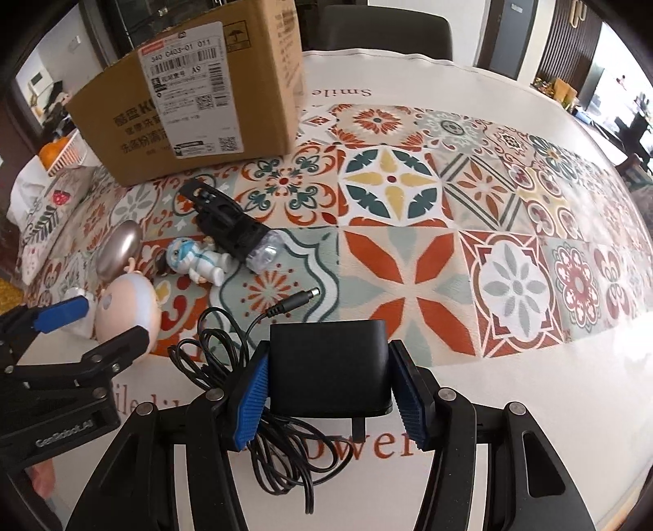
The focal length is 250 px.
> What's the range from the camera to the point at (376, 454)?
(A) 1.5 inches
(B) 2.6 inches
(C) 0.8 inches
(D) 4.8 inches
(D)
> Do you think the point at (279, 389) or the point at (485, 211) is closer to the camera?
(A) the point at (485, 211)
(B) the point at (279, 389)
(B)
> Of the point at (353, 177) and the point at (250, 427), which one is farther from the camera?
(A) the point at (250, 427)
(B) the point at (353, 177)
(B)
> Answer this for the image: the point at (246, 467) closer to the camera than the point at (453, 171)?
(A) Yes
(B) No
(A)
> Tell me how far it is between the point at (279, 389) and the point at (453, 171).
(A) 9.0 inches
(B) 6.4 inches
(A)
